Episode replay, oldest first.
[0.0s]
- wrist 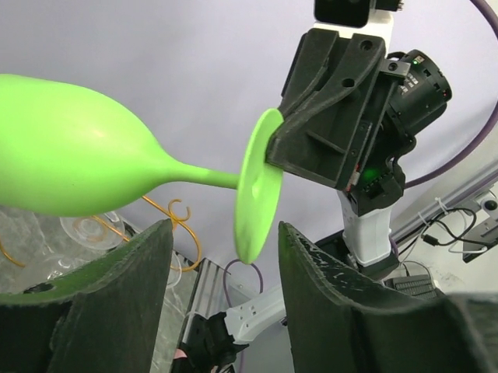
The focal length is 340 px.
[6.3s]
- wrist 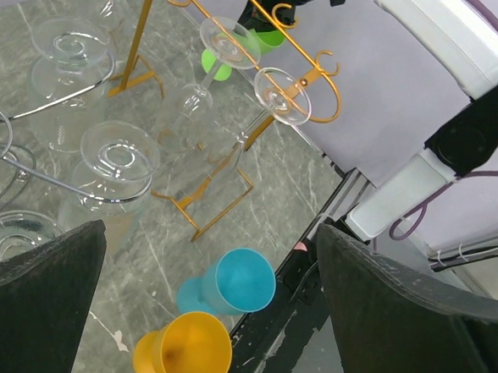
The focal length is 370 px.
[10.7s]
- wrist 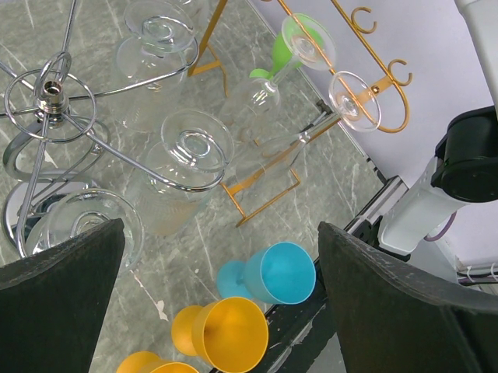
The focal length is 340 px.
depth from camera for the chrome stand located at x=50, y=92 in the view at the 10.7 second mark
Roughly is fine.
Estimated at 209 millimetres.
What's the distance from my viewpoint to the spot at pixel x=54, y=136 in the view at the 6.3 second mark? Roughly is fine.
It's 330 millimetres away.
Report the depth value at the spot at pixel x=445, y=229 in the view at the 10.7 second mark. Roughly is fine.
Looks like 840 millimetres.
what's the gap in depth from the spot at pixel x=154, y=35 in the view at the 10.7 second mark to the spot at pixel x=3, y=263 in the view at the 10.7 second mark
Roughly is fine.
Something like 173 millimetres.
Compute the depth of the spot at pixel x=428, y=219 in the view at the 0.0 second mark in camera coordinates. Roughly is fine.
Somewhere near 790 millimetres.
